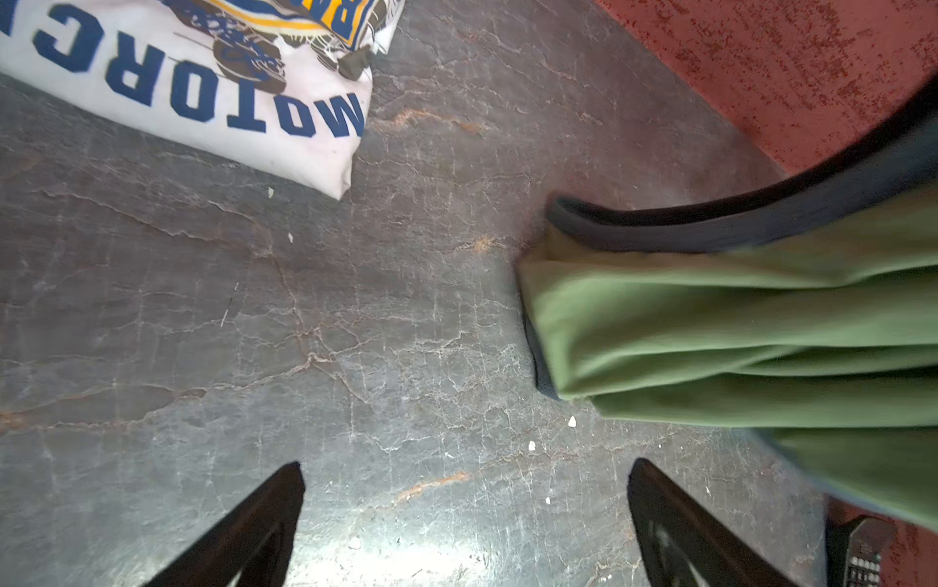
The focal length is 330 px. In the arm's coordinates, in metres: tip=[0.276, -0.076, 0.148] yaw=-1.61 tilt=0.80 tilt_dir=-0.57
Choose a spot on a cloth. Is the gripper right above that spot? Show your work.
Cloth: pixel (783, 337)
Where the gripper would land: (363, 416)
Gap right in the picture: about 0.179 m
Gap up in the picture: about 0.041 m
Picture right, in the arm's axes = (cos(yaw), sin(yaw)) = (cos(-1.61), sin(-1.61)) = (-0.039, -0.999)
Picture up, in the arm's axes = (-sin(yaw), cos(yaw)) = (0.999, -0.039)
Move = gap right * picture right + gap up * picture up = 0.179 * (-0.039, -0.999) + 0.041 * (0.999, -0.039) = (0.034, -0.180) m
Target = tip + move = (0.276, -0.076) + (0.034, -0.180) = (0.310, -0.256) m
Distance to move = sqrt(0.034^2 + (-0.180)^2) = 0.183 m
Lined up (within 0.02 m)? 0.183 >= 0.02, so no
